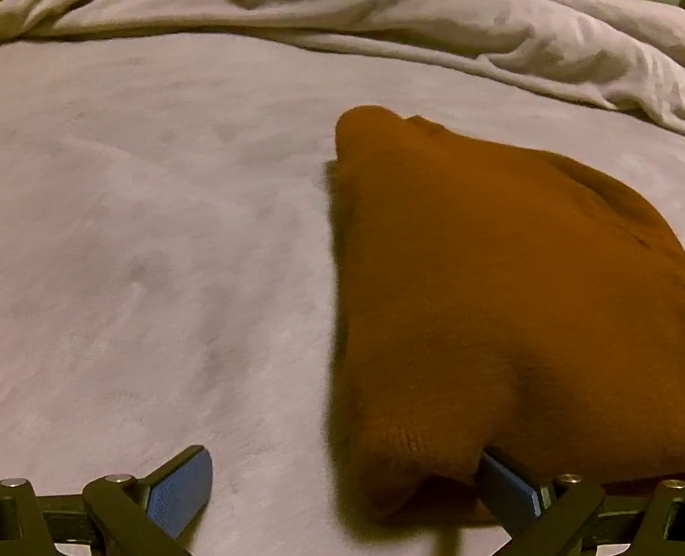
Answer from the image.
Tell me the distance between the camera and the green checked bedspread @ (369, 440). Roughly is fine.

There isn't a green checked bedspread in this view.

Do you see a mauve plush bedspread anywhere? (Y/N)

Y

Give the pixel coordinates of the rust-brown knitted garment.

(519, 309)

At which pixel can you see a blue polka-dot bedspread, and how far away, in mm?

There isn't a blue polka-dot bedspread in this view.

